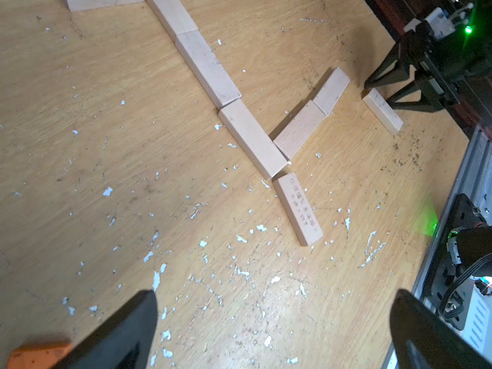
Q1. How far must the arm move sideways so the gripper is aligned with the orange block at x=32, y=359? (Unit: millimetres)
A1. For the orange block at x=32, y=359: 148 millimeters to the left.

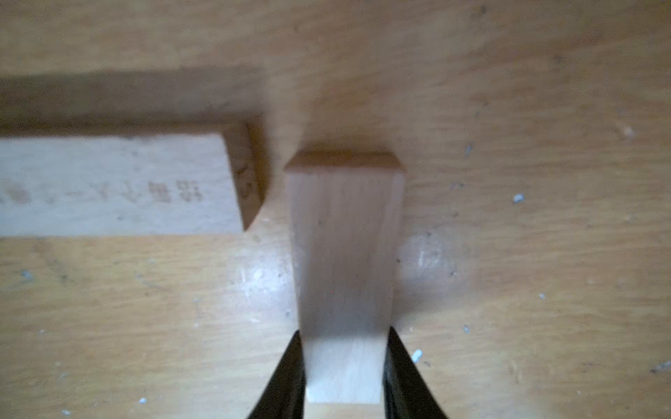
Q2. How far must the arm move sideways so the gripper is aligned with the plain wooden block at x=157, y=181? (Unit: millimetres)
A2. For the plain wooden block at x=157, y=181: 45 millimeters to the left.

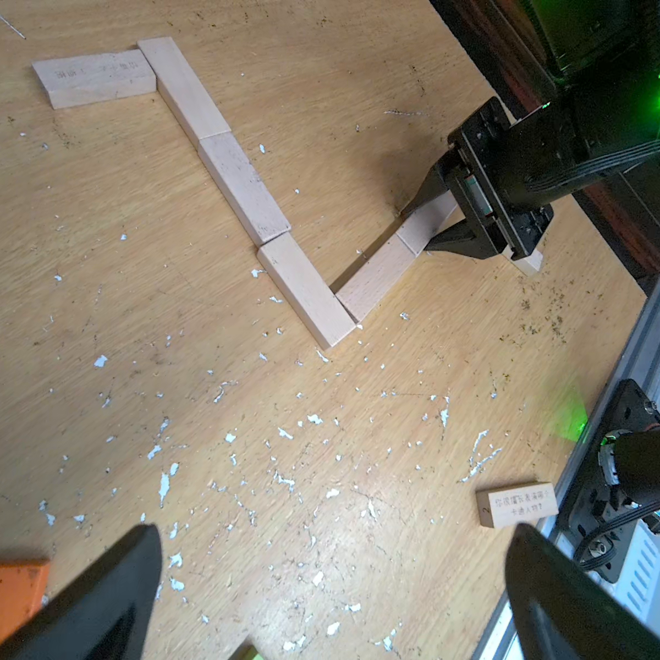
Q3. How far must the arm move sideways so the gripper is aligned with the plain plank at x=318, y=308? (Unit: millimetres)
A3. For the plain plank at x=318, y=308: 5 millimeters to the left.

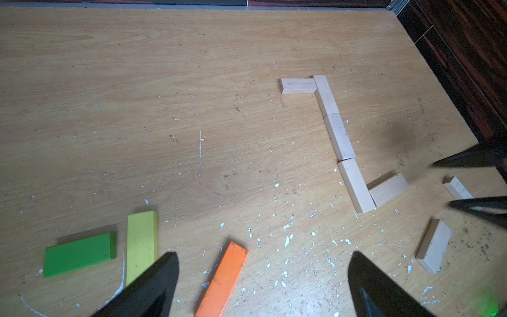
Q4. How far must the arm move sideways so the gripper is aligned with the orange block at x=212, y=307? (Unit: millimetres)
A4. For the orange block at x=212, y=307: 57 millimeters to the left.

